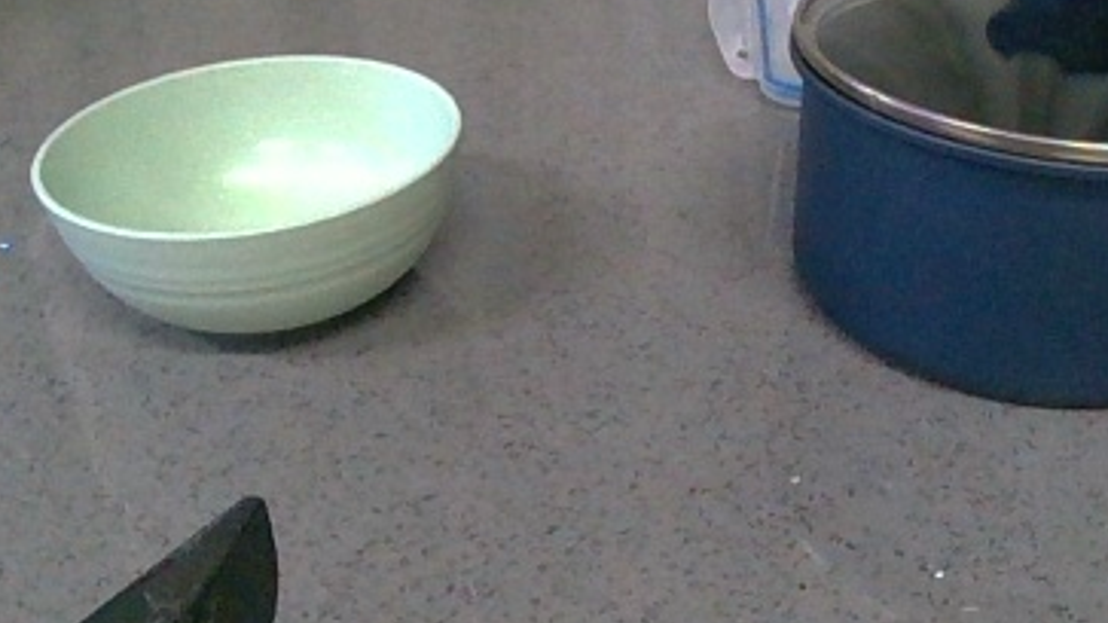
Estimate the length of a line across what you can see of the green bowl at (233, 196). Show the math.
Physical size ~ 12.4 cm
Edges: (38, 193), (450, 193)
Size in pixels = 450 - 38 = 412 px
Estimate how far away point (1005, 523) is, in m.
0.322
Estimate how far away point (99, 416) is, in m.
0.362
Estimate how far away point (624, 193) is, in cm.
48.3
